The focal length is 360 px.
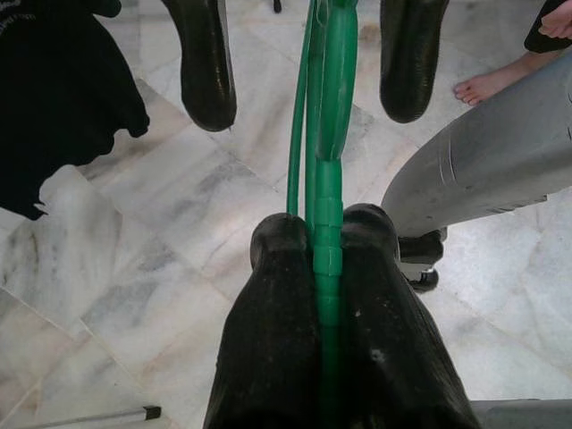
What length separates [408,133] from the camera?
91.1cm

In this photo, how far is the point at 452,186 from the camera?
28.8 centimetres

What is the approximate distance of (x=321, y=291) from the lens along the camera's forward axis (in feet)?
0.231

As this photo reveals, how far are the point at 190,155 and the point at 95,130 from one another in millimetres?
233

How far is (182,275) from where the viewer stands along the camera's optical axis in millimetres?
848

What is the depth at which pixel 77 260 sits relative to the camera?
896mm

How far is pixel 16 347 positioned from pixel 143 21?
958mm

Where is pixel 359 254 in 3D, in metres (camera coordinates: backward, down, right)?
(-0.075, 0.008, 0.015)

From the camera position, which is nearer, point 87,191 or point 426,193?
point 426,193

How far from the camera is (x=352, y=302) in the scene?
0.064m

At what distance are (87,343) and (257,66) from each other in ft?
2.712

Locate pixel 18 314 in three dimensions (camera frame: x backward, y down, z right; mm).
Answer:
(-879, 247, -661)

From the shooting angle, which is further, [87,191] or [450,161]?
[87,191]

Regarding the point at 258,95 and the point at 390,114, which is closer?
the point at 390,114

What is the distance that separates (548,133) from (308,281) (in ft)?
0.711

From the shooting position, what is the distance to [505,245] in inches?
32.95

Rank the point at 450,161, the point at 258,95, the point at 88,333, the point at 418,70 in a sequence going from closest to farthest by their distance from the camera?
the point at 418,70
the point at 450,161
the point at 88,333
the point at 258,95

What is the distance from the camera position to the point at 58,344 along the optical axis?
84.4 cm

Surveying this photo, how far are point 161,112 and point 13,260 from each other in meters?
0.541

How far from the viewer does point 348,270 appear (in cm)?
7.2

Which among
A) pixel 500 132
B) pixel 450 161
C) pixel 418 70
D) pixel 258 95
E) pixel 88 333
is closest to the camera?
pixel 418 70

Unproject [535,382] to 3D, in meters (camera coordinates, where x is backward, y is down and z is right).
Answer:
(-0.748, 0.353, 0.519)

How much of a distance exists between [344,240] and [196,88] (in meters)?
0.056
